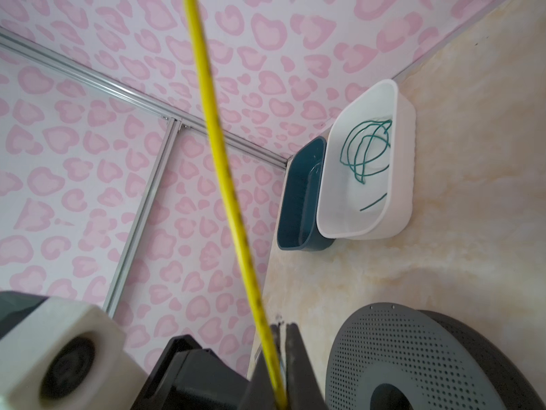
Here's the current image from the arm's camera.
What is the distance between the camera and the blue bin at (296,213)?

0.598 m

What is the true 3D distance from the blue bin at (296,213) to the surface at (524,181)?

0.425 m

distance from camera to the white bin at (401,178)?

0.309 m

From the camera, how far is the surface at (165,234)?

0.714 m

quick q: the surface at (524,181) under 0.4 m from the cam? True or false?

true

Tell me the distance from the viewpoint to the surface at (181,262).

0.720 m

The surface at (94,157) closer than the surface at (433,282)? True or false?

false

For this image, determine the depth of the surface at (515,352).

0.196 m

